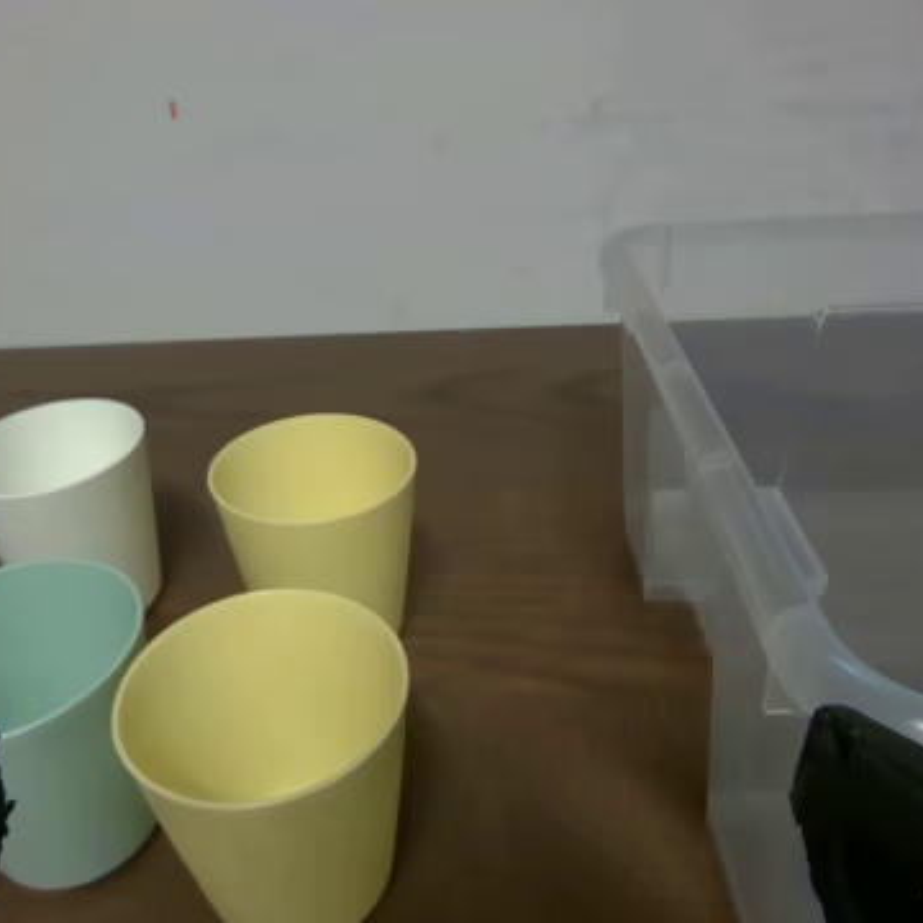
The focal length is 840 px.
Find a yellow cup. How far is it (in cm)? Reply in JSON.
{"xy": [311, 483], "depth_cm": 34.7}
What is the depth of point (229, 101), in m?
0.525
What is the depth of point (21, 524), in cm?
32.1
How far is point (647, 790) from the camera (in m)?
0.275
